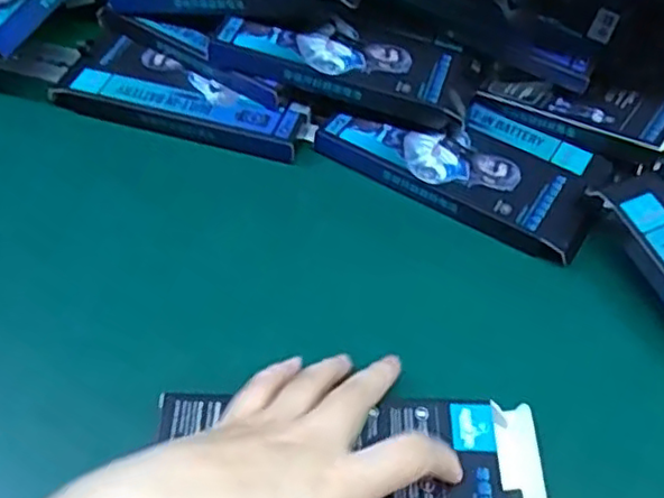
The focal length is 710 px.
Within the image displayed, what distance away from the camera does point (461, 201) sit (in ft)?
1.467

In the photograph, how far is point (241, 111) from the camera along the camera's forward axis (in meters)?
0.483

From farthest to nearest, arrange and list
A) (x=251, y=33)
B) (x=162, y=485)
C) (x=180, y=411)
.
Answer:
(x=251, y=33) → (x=180, y=411) → (x=162, y=485)

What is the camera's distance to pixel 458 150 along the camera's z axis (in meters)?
0.472

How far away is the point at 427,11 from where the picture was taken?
50.1 cm

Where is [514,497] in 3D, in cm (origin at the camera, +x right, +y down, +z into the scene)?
(8.7, 11.9, 33.9)

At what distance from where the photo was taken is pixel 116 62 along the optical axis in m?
0.521

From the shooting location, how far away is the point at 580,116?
485 millimetres

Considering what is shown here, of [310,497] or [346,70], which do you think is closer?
[310,497]

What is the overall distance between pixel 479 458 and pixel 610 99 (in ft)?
0.923

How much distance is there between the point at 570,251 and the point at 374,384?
0.547ft

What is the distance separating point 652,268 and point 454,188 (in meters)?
0.125

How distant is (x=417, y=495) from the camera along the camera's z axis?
12.92 inches

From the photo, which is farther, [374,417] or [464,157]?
[464,157]

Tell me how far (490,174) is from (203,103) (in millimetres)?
200

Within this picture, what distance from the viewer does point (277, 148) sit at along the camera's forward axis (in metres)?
0.473

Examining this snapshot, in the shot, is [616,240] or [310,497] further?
[616,240]

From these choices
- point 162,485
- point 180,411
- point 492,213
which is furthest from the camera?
point 492,213

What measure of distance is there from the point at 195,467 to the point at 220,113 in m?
0.288

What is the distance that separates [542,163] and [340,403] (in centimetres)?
23.5

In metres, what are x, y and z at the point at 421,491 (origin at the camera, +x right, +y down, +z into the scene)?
(0.042, 0.113, 0.330)

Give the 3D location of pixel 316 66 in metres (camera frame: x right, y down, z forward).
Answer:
(-0.010, -0.121, 0.471)

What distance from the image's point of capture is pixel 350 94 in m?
0.475
